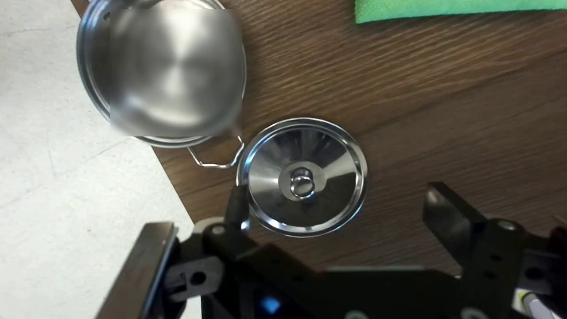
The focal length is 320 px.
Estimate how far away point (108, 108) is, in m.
0.203
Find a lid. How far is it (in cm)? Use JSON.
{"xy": [305, 211], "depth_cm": 25.1}
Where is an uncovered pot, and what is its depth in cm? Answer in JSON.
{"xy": [177, 79], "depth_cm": 22.1}
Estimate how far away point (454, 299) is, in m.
0.083
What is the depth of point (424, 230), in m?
0.258
